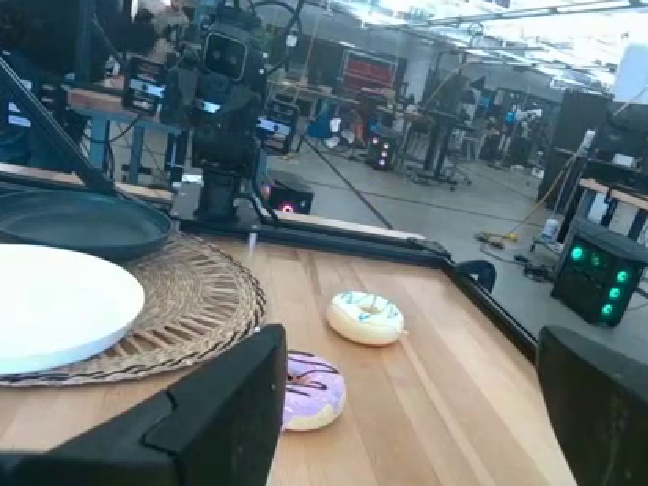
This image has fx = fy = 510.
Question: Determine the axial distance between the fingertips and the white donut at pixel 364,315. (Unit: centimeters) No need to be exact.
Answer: Roughly 39 cm.

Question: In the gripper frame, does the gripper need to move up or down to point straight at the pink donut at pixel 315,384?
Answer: Down.

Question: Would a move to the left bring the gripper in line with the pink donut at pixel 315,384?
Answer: Yes

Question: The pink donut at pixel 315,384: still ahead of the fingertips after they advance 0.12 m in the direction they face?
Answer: Yes

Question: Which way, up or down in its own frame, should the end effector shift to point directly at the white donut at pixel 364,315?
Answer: Down.

